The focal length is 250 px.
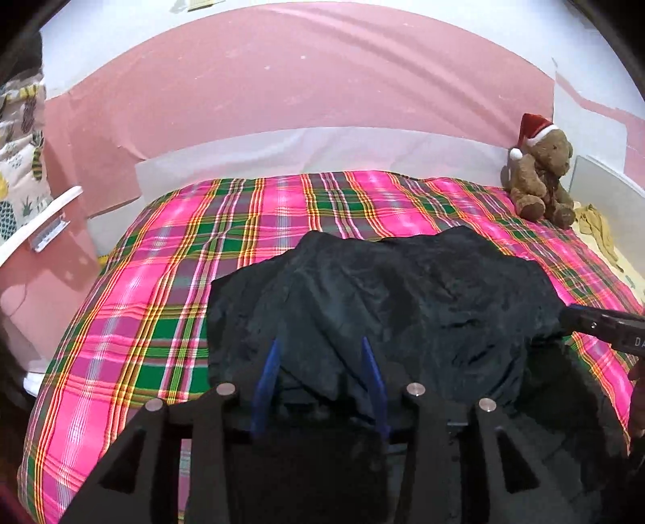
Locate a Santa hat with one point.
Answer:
(532, 127)

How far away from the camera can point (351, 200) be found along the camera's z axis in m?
0.591

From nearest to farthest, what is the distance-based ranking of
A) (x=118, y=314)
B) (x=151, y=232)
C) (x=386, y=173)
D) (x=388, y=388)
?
1. (x=388, y=388)
2. (x=118, y=314)
3. (x=151, y=232)
4. (x=386, y=173)

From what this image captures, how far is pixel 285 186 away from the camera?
64.3 cm

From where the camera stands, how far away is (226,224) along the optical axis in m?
0.492

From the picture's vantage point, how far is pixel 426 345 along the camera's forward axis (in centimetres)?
15.6

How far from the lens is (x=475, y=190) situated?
0.716 meters

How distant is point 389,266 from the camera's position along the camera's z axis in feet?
0.705

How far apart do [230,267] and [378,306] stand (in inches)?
11.34

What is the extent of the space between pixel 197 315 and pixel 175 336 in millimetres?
46

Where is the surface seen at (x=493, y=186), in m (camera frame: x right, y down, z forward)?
(0.720, -0.375, 0.791)

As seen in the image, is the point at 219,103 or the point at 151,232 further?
the point at 219,103

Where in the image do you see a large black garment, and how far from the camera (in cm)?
(402,298), 18.7 cm

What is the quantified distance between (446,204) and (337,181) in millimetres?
325

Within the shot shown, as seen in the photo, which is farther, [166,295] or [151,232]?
[151,232]

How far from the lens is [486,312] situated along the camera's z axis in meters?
0.177

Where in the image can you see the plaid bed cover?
[153, 290]

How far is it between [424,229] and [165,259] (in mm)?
532

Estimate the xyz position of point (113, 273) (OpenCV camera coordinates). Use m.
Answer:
(-0.418, -0.006, 0.375)

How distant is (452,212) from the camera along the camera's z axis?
0.589 m
